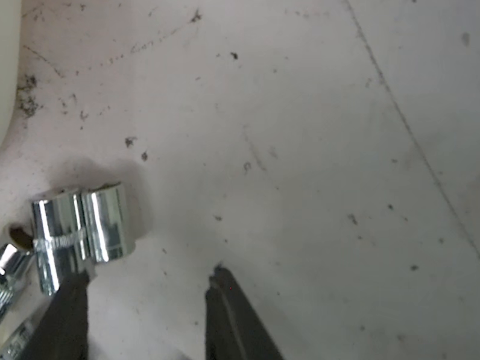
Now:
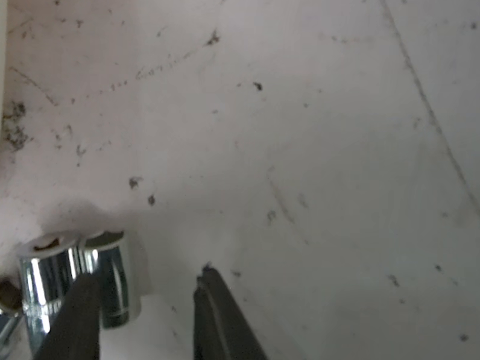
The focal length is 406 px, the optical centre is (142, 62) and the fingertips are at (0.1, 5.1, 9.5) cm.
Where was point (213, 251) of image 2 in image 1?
[198, 199]
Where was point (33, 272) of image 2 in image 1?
[41, 212]
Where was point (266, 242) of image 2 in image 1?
[243, 189]
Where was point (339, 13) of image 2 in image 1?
out of view
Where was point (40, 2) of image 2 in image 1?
out of view
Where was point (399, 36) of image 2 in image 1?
[352, 10]
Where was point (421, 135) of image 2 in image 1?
[372, 93]
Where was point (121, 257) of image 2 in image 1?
[118, 202]
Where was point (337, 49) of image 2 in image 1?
[300, 22]
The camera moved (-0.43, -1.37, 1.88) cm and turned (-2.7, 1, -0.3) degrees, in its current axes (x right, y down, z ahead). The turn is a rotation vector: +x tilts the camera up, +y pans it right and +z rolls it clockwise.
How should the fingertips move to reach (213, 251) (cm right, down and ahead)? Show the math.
Match in image 1: (198, 199)
Lens distortion: small
With the camera's turn undone = (198, 199) rotated by (2.7, -1, 0.3) degrees = (189, 178)
Disparity in y = 178 − 251 = -73 px
Pixels from centre = 178 − 62 = 116 px
Depth = (focal length × move down − pixels from centre × move ahead) / disparity = (406 × (-1.37) − 116 × 1.88) / (-73) = (-556.22 − 218.08) / (-73) = -774.3 / (-73) = 10.6 cm
Right of the camera ≈ 1.9 cm
Down from the camera ≈ 4.6 cm
From the fingertips = (right, down, depth) − fingertips = (1.9, 4.6, 10.6) − (0.1, 5.1, 9.5) = (1.8, -0.5, 1.1) cm
Between the fingers? maybe
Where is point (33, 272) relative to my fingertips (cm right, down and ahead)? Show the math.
Match in image 1: (41, 212)
Lens distortion: small
With the camera's turn undone = (41, 212) rotated by (2.7, -1, 0.3) degrees = (34, 191)
Disparity in y = 191 − 272 = -81 px
Pixels from centre = 191 − 62 = 129 px
Depth = (focal length × move down − pixels from centre × move ahead) / disparity = (406 × (-1.37) − 129 × 1.88) / (-81) = (-556.22 − 242.52) / (-81) = -798.74 / (-81) = 9.9 cm
Right of the camera ≈ -2.6 cm
Down from the camera ≈ 4.8 cm
From the fingertips = (right, down, depth) − fingertips = (-2.6, 4.8, 9.9) − (0.1, 5.1, 9.5) = (-2.7, -0.3, 0.4) cm
Between the fingers? maybe
